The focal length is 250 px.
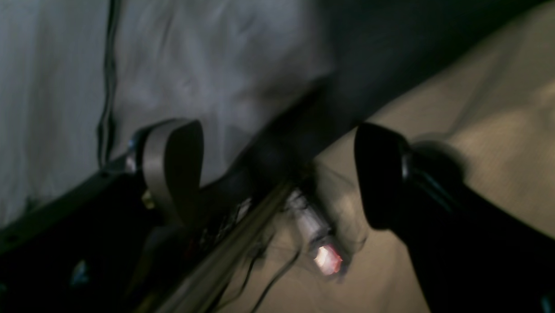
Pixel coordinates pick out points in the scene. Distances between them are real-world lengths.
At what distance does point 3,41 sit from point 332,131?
28.9cm

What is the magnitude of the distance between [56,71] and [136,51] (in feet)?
0.291

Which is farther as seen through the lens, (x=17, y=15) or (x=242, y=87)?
(x=17, y=15)

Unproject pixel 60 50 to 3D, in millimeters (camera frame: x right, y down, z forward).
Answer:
(-166, -81, 186)

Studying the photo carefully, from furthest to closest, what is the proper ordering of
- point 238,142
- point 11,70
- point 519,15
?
point 11,70
point 238,142
point 519,15

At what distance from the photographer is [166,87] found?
0.161 metres

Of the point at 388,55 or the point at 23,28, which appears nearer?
the point at 388,55

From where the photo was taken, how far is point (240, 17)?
0.431ft

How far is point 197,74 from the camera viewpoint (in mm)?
149

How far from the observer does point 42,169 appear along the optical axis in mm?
234

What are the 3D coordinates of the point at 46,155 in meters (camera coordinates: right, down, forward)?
(-0.214, -0.001, 0.225)

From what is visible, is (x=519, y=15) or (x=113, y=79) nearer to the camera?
(x=519, y=15)

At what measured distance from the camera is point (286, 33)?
0.410 feet

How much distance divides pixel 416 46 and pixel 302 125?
63 mm

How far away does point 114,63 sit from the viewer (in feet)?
0.561

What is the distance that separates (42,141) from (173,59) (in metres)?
0.172

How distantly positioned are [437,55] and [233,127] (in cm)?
10.8

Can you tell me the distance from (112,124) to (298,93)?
0.149m

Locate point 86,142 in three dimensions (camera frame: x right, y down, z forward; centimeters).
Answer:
(-15.8, -1.1, 20.2)

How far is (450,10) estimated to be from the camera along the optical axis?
0.334ft

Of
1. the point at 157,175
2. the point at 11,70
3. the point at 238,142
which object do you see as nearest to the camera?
the point at 157,175

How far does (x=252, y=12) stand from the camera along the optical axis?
128mm

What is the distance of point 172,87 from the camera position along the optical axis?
15.9 centimetres
